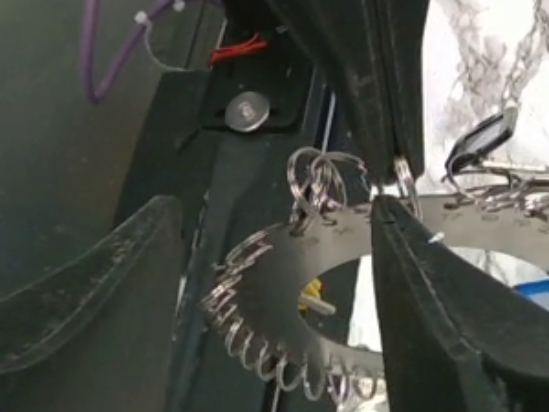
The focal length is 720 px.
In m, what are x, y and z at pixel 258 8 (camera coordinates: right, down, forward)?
(-0.010, -0.129, 0.458)

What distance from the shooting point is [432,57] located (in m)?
0.44

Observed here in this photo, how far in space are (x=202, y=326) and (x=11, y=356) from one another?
1.104ft

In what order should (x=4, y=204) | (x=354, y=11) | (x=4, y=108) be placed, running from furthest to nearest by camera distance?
(x=4, y=108), (x=4, y=204), (x=354, y=11)

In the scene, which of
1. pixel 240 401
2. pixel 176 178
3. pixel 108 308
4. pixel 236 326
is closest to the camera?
pixel 108 308

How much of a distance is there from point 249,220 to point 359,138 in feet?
0.84

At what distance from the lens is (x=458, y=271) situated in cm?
10.1

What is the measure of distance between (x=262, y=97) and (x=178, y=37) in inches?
4.00

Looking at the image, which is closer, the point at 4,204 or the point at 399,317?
the point at 399,317

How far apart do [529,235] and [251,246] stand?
0.245 ft

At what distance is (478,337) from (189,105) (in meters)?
0.42

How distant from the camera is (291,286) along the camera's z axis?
0.21 metres

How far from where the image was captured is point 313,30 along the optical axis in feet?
0.59

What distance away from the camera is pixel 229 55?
485 millimetres

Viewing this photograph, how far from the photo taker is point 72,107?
20.57 inches

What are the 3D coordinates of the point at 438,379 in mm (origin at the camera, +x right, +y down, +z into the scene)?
(17, 17, 74)

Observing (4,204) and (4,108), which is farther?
(4,108)

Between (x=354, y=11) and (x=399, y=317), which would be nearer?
(x=399, y=317)

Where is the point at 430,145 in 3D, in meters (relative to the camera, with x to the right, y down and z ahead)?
(0.090, -0.035, 0.411)

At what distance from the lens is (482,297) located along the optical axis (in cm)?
9.1

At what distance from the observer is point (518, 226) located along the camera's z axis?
0.18 m

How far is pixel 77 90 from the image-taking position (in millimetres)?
529

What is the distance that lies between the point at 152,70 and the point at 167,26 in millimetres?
41
